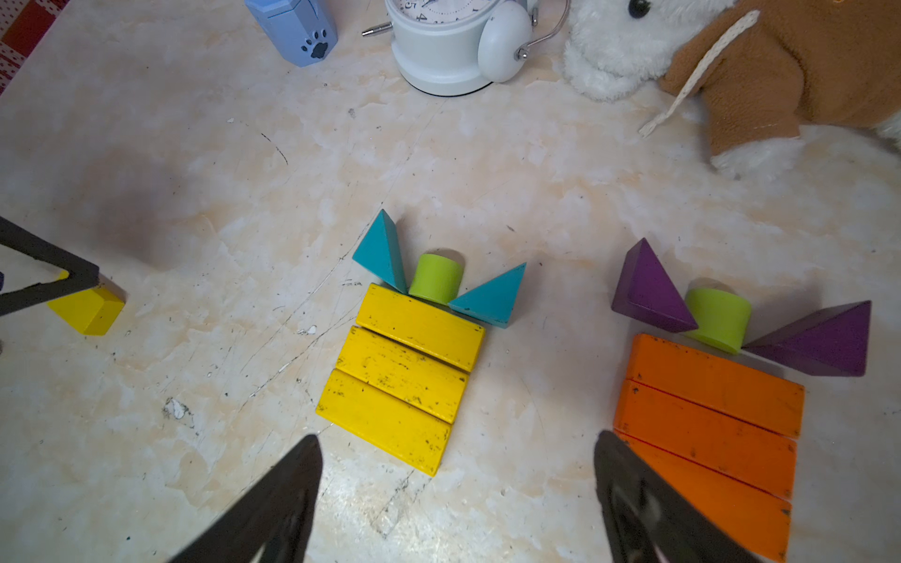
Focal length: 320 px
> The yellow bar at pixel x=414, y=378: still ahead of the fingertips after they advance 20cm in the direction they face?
nope
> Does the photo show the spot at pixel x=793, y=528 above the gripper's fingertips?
nope
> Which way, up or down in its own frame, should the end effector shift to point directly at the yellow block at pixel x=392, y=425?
down
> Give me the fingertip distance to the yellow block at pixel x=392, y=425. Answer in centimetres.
12
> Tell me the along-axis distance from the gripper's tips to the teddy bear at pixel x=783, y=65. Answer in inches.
6
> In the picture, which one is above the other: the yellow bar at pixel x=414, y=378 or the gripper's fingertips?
the yellow bar at pixel x=414, y=378
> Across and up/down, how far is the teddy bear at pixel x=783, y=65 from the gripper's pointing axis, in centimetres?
20 right / 11 up
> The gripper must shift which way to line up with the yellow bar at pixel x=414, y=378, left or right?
left
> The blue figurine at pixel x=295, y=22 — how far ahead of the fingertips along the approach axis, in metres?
0.28
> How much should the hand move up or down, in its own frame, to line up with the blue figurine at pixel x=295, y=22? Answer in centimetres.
15 up
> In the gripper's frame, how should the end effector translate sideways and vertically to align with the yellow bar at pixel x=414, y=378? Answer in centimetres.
3 left / 6 down
